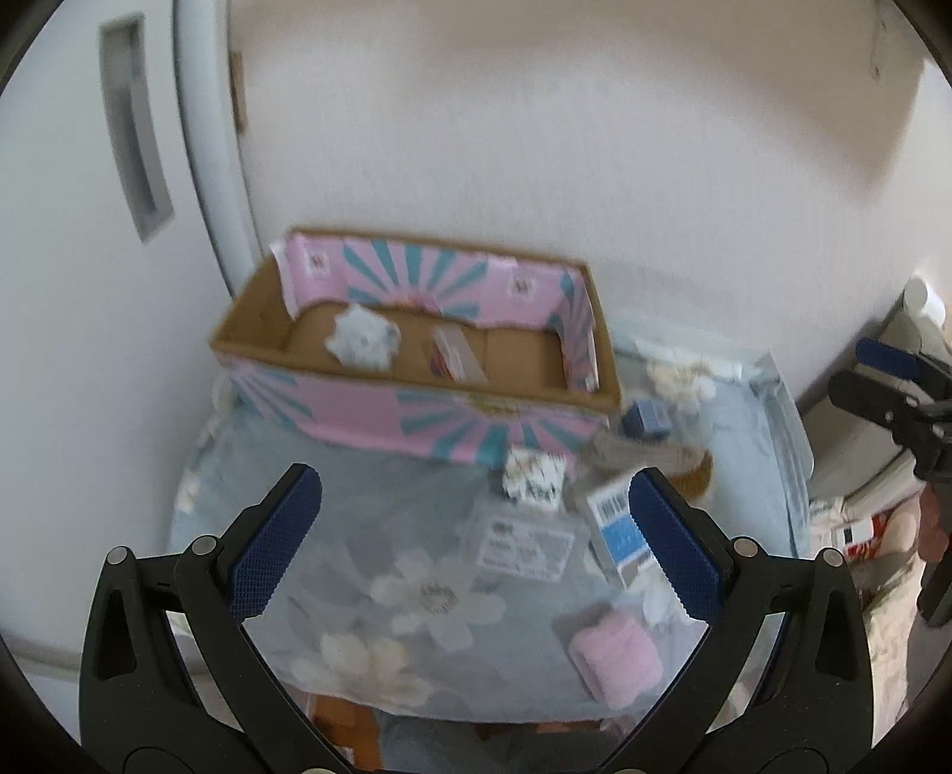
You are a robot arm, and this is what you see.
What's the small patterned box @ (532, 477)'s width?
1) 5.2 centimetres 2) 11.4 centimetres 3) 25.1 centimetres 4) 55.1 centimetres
1

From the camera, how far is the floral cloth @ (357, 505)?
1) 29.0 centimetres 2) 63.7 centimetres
1

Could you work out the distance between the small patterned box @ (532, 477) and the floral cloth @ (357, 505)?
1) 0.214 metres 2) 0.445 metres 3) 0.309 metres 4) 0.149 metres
4

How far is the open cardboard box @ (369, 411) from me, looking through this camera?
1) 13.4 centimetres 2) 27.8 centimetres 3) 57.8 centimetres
2

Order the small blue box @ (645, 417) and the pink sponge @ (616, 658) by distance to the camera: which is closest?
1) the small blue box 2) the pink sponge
2

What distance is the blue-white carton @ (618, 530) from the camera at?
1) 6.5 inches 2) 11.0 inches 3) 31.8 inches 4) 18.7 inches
2

